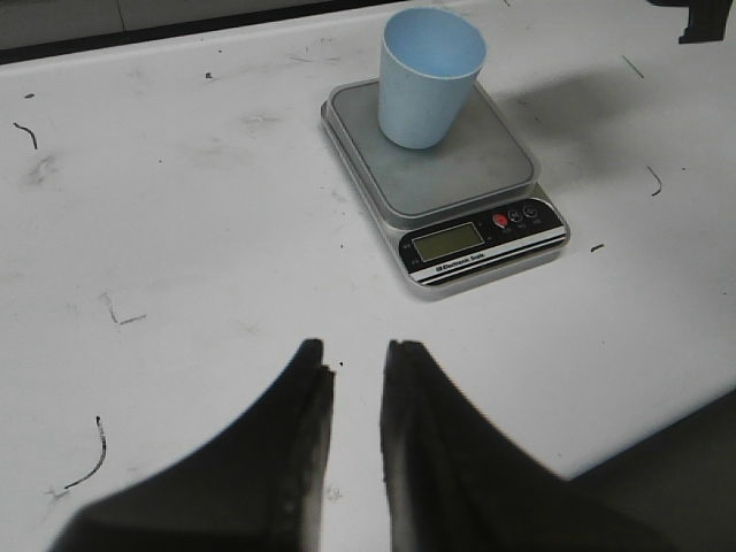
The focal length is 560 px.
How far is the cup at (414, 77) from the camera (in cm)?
39.7
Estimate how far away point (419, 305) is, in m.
0.418
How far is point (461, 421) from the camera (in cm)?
8.8
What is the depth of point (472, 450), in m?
0.079
